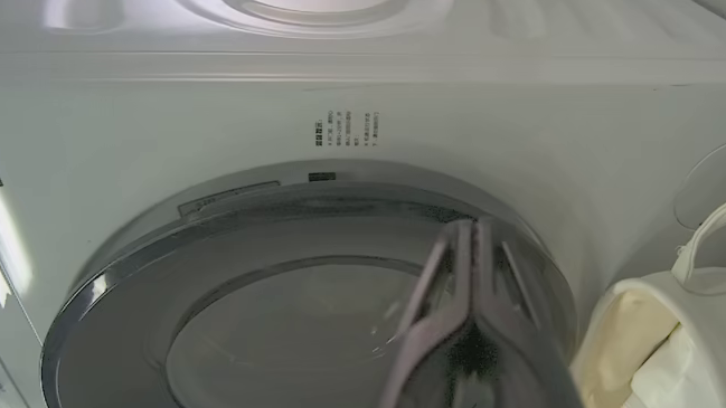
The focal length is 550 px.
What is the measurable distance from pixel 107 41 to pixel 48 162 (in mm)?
96

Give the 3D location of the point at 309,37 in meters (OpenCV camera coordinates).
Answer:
(-0.042, -0.131, 0.440)

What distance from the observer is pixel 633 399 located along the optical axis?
623 mm

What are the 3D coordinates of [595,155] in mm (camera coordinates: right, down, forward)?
(199, -41, 451)

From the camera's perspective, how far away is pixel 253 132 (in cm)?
43.1

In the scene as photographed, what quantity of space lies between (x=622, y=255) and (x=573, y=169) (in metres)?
0.131

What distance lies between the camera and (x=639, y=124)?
0.433 metres

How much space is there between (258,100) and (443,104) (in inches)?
5.28

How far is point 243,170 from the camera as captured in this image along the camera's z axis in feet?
1.489

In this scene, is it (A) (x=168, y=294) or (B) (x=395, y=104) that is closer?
(B) (x=395, y=104)

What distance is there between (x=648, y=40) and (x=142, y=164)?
455 mm

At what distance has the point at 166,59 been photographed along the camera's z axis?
411mm

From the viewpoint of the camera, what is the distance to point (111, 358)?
1.705 ft

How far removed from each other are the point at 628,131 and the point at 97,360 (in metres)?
0.483

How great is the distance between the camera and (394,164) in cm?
44.5

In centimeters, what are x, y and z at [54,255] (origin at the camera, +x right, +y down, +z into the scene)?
(-23.9, 3.9, 48.9)

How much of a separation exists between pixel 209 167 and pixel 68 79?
0.107 metres

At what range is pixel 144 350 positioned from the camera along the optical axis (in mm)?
534

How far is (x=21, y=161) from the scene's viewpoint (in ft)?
1.427

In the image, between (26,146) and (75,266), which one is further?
(75,266)
